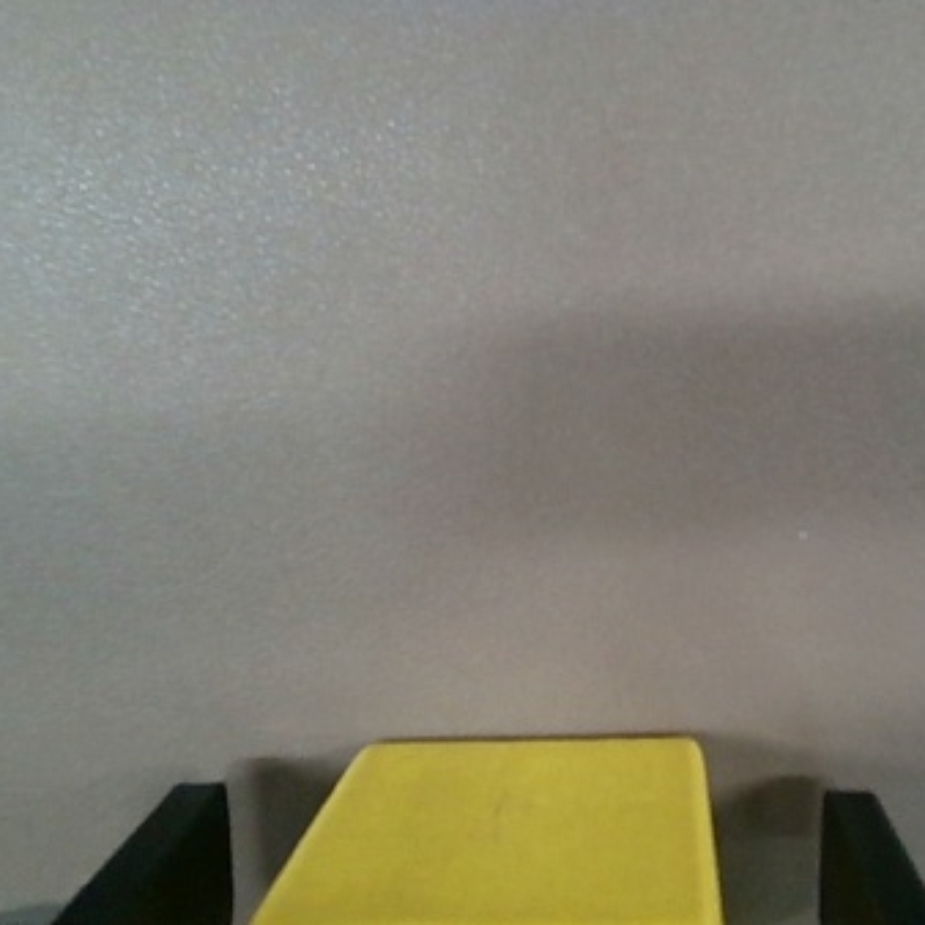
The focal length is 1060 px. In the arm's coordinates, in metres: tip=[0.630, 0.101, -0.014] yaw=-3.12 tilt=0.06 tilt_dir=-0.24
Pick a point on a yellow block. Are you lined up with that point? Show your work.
Yellow block: at (502, 909)
Spot straight below the gripper: (536, 822)
Offset right in the image ~ 0.002 m
Offset up in the image ~ 0.017 m (as if seen from straight overhead; perspective puts the point's pixel below the landing spot)
Image right, in the arm's axes = (cos(yaw), sin(yaw)) = (cos(-3.12), sin(-3.12)) = (-1.000, -0.022)
Image up, in the arm's axes = (-sin(yaw), cos(yaw)) = (0.022, -1.000)
Move = offset right * image right + offset up * image up = 0.002 * (-1.000, -0.022) + 0.017 * (0.022, -1.000) = (-0.002, -0.017) m
New position = tip + move = (0.630, 0.101) + (-0.002, -0.017) = (0.628, 0.084) m
Distance to move = sqrt((-0.002)**2 + (-0.017)**2) = 0.017 m
Lined up (within 0.02 m)? 0.017 < 0.02, so yes
